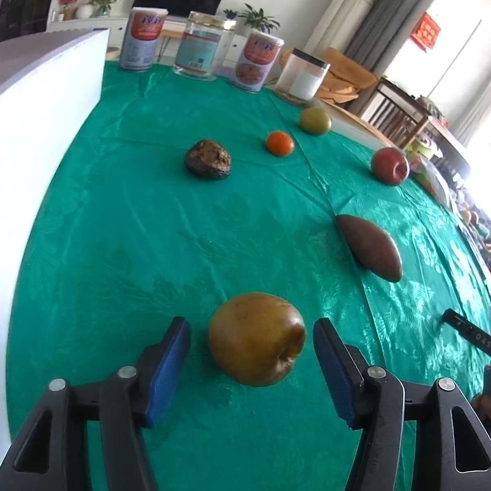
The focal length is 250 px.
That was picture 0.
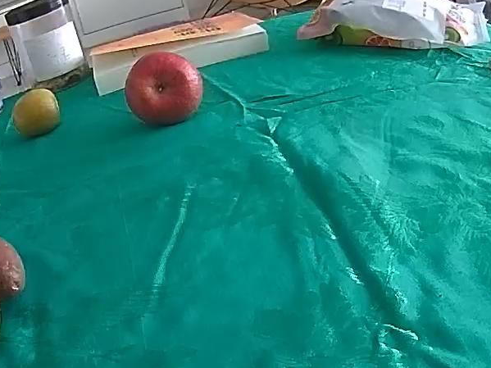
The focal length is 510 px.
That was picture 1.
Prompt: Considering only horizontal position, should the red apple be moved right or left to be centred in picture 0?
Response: Left

